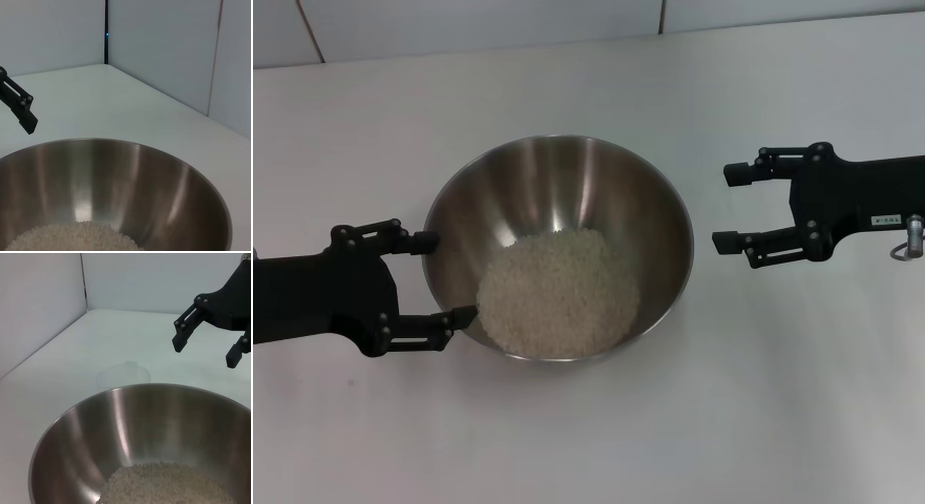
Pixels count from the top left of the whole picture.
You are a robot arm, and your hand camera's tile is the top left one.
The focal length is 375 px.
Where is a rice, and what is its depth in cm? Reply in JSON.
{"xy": [76, 243], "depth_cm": 37.2}
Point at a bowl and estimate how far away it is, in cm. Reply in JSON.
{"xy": [119, 175], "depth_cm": 40.4}
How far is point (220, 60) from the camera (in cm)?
61.0
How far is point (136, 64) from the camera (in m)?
0.859
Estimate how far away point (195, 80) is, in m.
0.678
